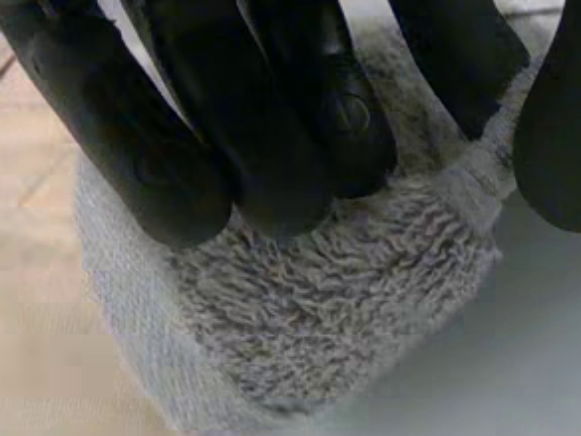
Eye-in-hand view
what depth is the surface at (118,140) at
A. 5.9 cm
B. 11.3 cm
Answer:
B
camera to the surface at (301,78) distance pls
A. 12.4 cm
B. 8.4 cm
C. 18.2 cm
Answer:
A
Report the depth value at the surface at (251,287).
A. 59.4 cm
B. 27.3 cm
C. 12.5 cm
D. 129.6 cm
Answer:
C
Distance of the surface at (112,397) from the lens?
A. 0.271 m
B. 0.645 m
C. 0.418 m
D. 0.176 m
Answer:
D
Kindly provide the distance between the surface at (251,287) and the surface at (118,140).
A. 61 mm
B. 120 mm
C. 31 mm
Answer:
C
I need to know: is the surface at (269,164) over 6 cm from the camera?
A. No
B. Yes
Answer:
B
